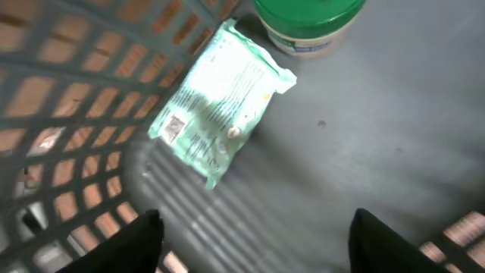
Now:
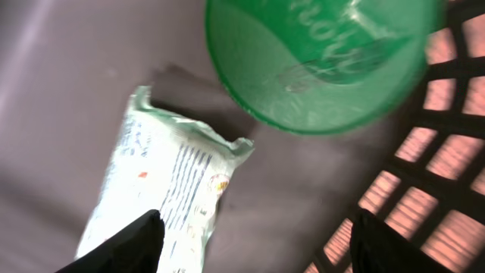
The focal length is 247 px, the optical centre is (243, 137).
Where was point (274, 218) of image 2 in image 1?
[437, 169]
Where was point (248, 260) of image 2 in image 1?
[400, 202]
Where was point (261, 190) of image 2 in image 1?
[431, 142]
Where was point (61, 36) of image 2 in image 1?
out of view
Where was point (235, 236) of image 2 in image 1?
[395, 178]
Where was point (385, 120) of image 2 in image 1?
out of view
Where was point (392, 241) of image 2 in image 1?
on the gripper
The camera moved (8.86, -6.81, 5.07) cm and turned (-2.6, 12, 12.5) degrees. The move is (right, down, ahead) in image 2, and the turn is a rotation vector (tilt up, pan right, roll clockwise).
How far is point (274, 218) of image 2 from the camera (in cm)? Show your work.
In image 1: (437, 169)
Lens distortion: small
With the camera's turn undone = (437, 169) rotated by (2.6, -12, -12.5) degrees = (365, 122)
Shift in y = 122 - 218 = -96 px
Pixels from centre = 122 - 137 = -15 px
Depth = (focal length * move down - pixels from centre * move ahead) / shift = (247 * (-6.81) - (-15) * 5.07) / (-96) = (-1682.07 - (-76.05)) / (-96) = -1606.02 / (-96) = 16.7 cm
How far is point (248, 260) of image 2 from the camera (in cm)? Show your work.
In image 1: (400, 202)
Lens distortion: small
With the camera's turn undone = (400, 202) rotated by (2.6, -12, -12.5) degrees = (342, 158)
Shift in y = 158 - 260 = -102 px
Pixels from centre = 158 - 137 = 21 px
Depth = (focal length * move down - pixels from centre * move ahead) / shift = (247 * (-6.81) - 21 * 5.07) / (-102) = (-1682.07 - 106.47) / (-102) = -1788.54 / (-102) = 17.5 cm
